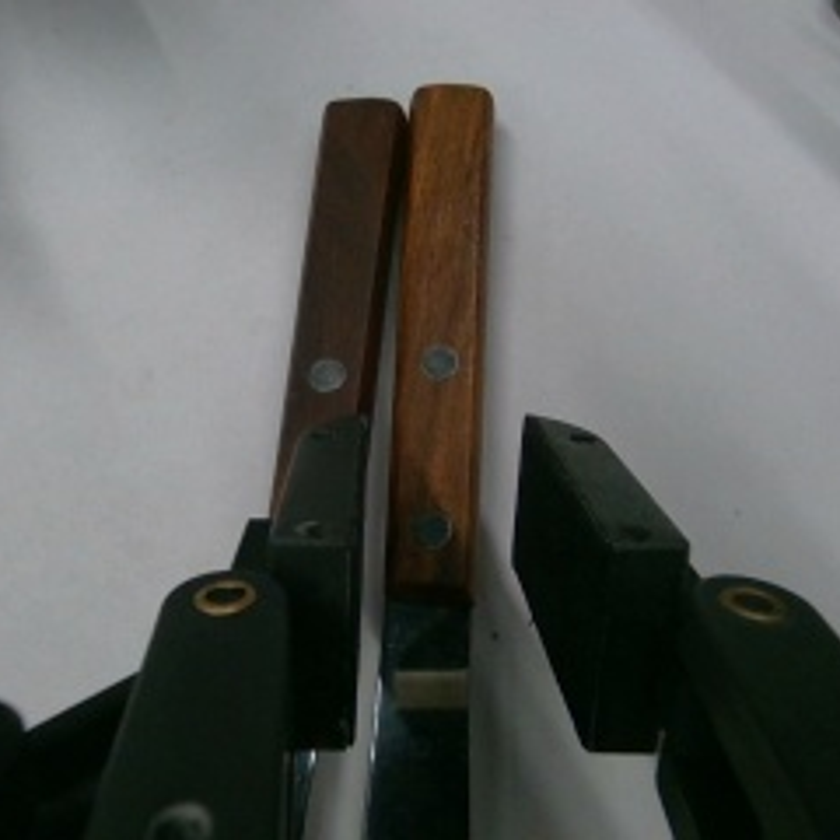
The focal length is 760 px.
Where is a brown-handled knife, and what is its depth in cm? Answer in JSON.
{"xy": [421, 740], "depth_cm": 8.3}
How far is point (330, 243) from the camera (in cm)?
13.3
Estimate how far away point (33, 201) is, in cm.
15.6
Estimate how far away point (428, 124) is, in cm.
14.0
